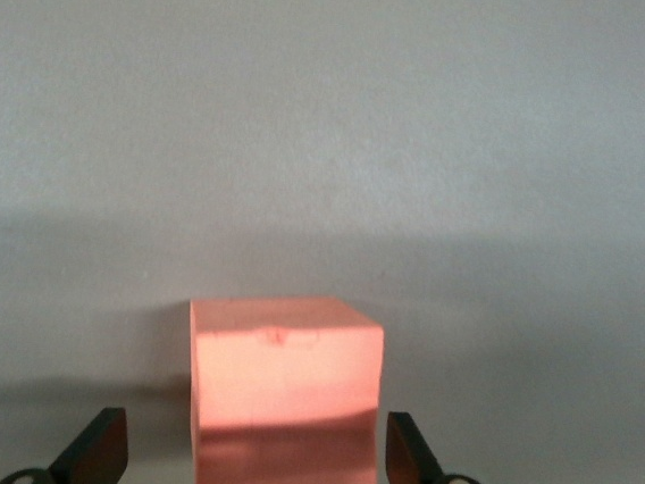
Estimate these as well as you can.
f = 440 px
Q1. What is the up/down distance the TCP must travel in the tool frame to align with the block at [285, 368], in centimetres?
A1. Up by 3.5 centimetres.

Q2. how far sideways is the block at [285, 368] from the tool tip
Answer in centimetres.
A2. Right by 1.1 centimetres.

